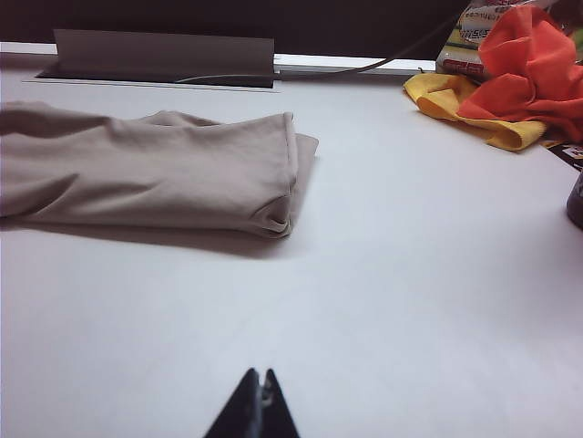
The spot at 188,397 has a depth from the camera of 22.7 centimetres.
The estimated depth of the spot at 198,317 from the camera is 27.4 centimetres.
Relative to the camera, the spot at 308,354 sits at a depth of 25.5 centimetres.
The extra depth of the spot at 408,245 over the spot at 438,349 is 8.8 centimetres.
In the depth comparison of the spot at 531,325 and the spot at 539,69, the closer one is the spot at 531,325.
